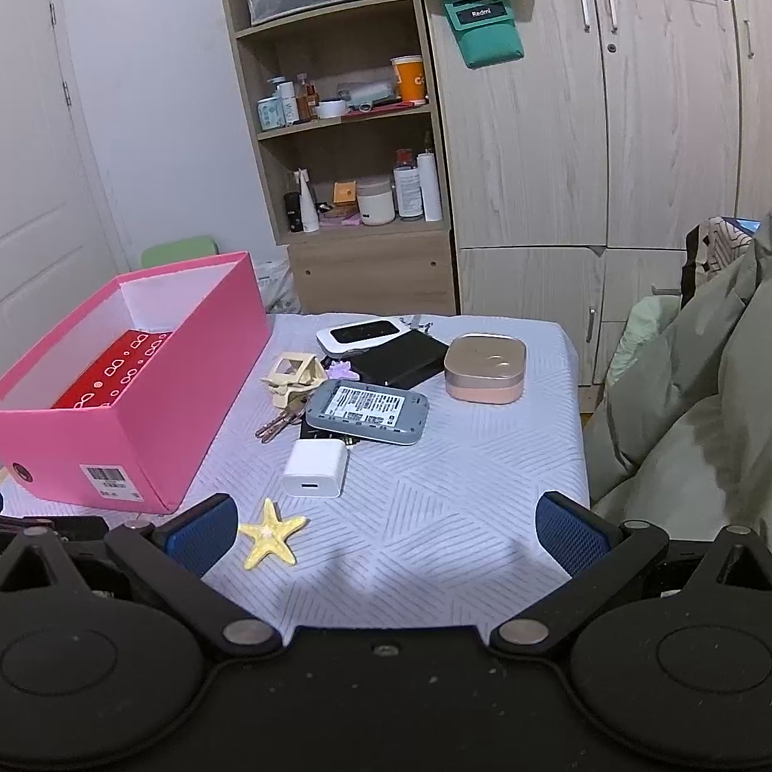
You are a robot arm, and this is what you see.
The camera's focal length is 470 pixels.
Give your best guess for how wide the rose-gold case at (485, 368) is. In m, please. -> 0.070m.
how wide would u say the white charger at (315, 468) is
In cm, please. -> 4.6cm.
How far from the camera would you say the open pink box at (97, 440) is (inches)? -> 11.4in.
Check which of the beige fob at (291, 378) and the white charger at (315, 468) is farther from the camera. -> The beige fob.
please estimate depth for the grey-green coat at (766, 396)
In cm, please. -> 21.6cm.
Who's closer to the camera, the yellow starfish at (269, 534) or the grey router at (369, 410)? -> The yellow starfish.
